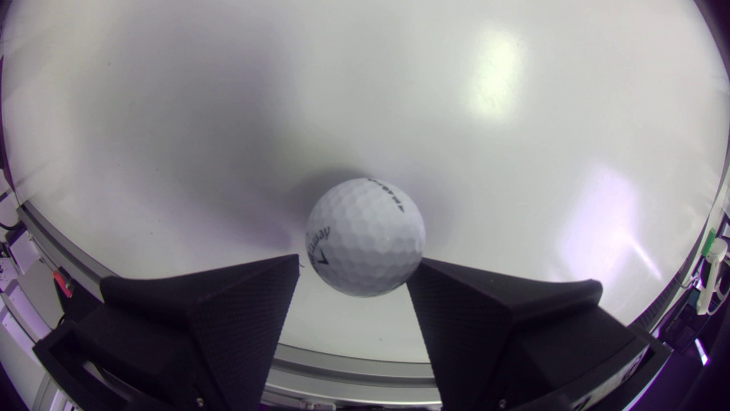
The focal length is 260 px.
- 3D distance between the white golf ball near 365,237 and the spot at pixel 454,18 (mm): 89
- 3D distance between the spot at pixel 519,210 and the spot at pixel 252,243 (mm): 136
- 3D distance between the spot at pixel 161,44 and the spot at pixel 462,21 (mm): 131
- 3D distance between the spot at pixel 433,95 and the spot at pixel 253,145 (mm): 75
